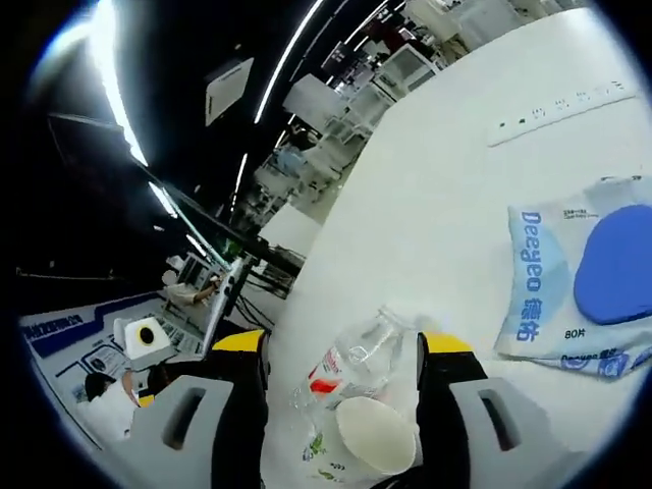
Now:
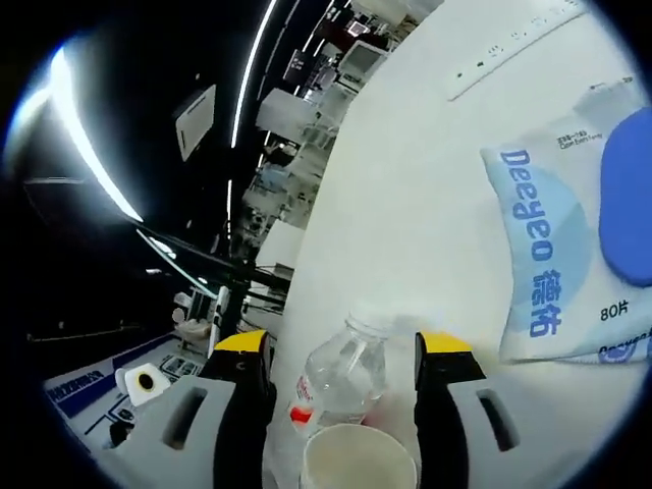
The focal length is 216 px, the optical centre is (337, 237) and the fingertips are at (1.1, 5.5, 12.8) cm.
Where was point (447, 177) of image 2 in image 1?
[473, 213]
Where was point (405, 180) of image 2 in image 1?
[435, 205]
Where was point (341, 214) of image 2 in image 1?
[362, 216]
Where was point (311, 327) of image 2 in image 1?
[320, 314]
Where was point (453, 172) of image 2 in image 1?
[479, 210]
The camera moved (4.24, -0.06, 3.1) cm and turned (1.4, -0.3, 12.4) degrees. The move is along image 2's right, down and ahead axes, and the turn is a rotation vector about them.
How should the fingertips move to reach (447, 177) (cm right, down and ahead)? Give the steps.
Same point in image 1: (473, 213)
Lens distortion: too large to triangulate
Depth by eye: about 15.9 cm
Right of the camera: about 9.2 cm
Down from the camera: about -5.0 cm
From the fingertips = (right, down, depth) - fingertips = (9.2, -5.0, 15.9) - (1.1, 5.5, 12.8) = (8.1, -10.5, 3.1) cm
Would the fingertips close on that exact spot? no
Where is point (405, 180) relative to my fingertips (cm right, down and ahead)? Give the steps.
Same point in image 1: (435, 205)
Lens distortion: too large to triangulate
Depth by eye: about 21.8 cm
Right of the camera: about 7.3 cm
Down from the camera: about -6.1 cm
From the fingertips = (right, down, depth) - fingertips = (7.3, -6.1, 21.8) - (1.1, 5.5, 12.8) = (6.2, -11.6, 9.0) cm
Would the fingertips close on that exact spot? no
